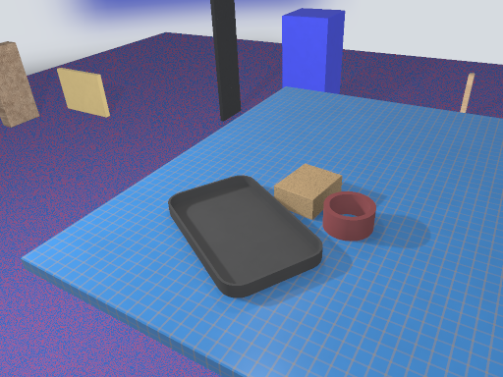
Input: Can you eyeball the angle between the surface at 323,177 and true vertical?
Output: 90°
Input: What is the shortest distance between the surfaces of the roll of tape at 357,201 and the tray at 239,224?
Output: 1.7 inches
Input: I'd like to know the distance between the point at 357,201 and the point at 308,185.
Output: 4.0 inches
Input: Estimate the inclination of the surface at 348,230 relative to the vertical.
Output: 0°
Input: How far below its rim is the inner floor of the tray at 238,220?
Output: 0.9 inches
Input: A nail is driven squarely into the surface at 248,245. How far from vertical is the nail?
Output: 0°
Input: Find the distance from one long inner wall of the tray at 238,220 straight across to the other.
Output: 7.4 inches
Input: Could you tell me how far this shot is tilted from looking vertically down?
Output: 58°
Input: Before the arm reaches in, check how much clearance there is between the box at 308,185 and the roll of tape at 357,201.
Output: 0.6 inches
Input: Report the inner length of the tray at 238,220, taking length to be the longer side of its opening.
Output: 12.0 inches
